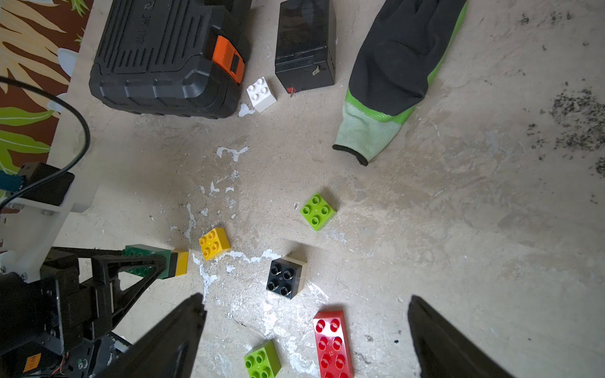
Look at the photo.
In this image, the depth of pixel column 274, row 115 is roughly 12.6 inches.
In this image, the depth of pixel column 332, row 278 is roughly 10.1 inches.
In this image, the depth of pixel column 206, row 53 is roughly 11.1 inches.
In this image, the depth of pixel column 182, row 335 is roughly 3.3 inches.
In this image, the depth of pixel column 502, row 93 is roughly 8.9 inches.
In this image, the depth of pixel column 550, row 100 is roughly 8.3 inches.
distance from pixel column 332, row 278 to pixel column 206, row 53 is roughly 12.4 inches
